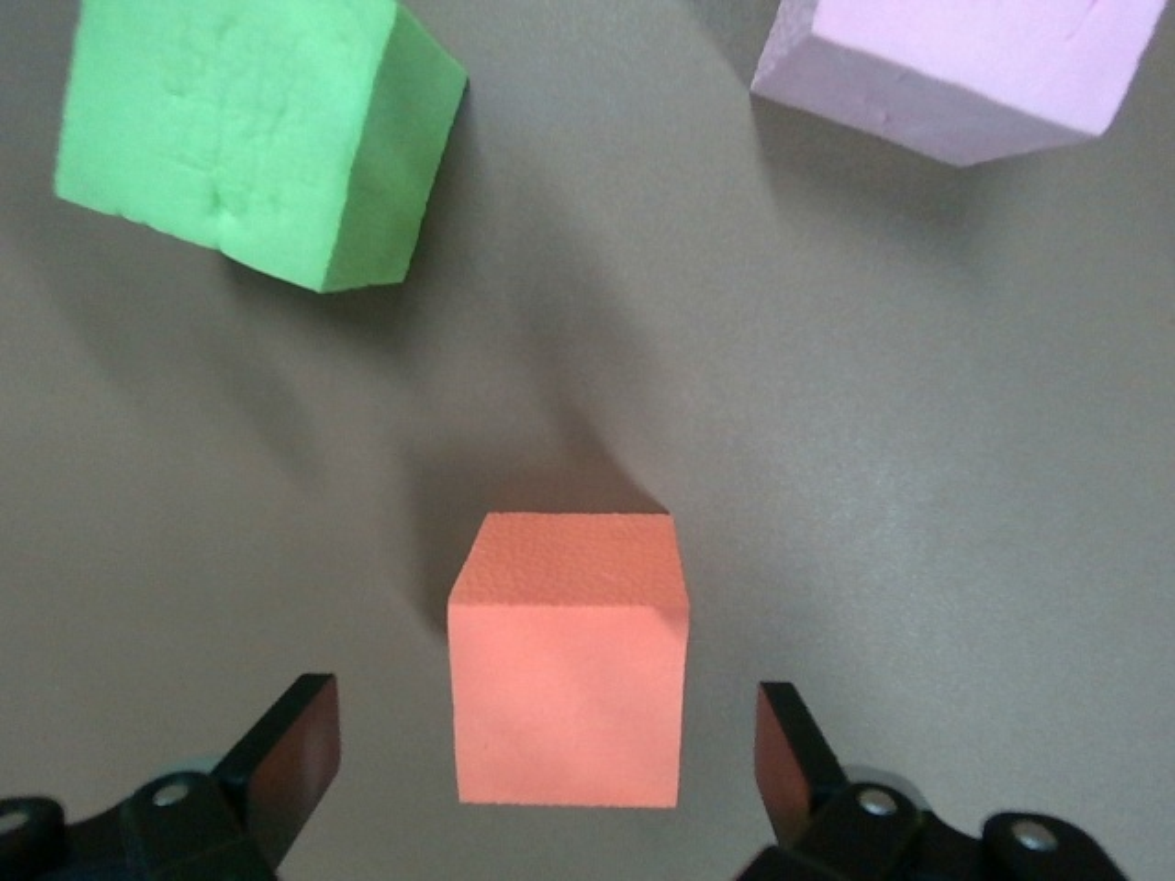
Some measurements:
Q: If you reflected this image in a mirror held along its bottom edge, would the reflection show the green block located at x=270, y=133 to the left or right of the pink block located at x=570, y=604?
A) left B) right
A: A
Q: Which way, right or left, should the view swing so the shot moves off the green block located at x=270, y=133 and onto the pink block located at x=570, y=604?
A) right B) left
A: A
Q: If the photo is cropped starting at the lower edge, would the pink block located at x=570, y=604 be removed before the green block located at x=270, y=133?
A) yes B) no
A: A
